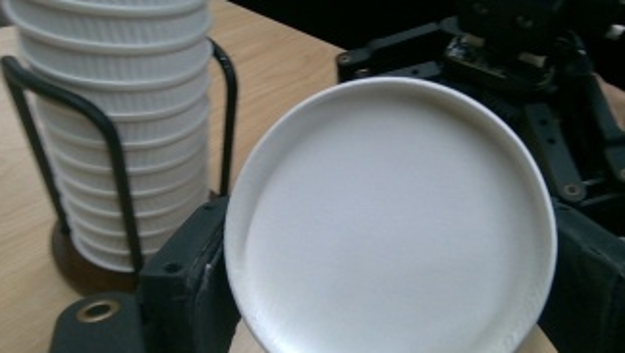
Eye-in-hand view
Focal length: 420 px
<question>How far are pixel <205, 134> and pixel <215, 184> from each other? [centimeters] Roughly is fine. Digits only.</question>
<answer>11</answer>
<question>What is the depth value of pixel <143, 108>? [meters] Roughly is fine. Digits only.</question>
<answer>0.19</answer>
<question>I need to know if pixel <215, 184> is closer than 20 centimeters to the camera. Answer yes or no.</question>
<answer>No.</answer>
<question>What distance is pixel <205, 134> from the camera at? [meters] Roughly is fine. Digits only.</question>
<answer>0.22</answer>
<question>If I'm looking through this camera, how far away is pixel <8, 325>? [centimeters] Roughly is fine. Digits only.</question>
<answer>22</answer>
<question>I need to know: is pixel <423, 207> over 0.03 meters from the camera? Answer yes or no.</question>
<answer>Yes.</answer>
